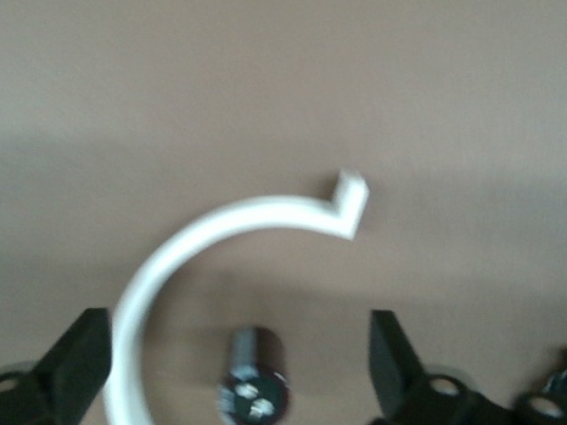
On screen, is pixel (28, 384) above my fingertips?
No.
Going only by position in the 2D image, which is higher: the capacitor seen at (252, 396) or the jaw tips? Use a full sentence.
The jaw tips are higher in the 2D image.
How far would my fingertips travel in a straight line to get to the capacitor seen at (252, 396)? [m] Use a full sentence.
Measured from the fingertips, the capacitor seen at (252, 396) is 0.037 meters away.
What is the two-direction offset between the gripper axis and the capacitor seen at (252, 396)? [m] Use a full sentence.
To line the gripper up with the capacitor seen at (252, 396) in its own frame, it should move 0.004 meters right and 0.032 meters down.
